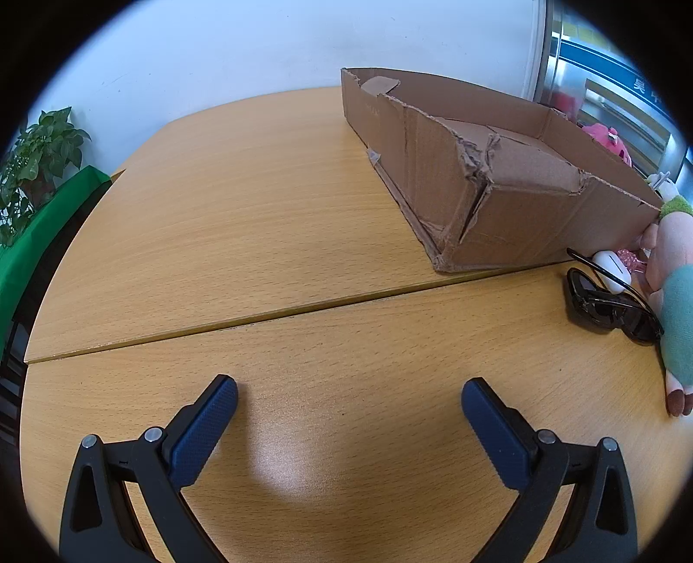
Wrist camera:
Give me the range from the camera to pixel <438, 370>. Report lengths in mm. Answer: 119 mm
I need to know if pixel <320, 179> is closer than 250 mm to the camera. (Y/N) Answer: Y
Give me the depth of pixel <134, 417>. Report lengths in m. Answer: 0.092 m
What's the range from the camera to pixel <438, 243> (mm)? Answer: 140 mm
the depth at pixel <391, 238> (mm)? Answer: 160 mm
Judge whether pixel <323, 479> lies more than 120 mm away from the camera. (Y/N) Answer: N
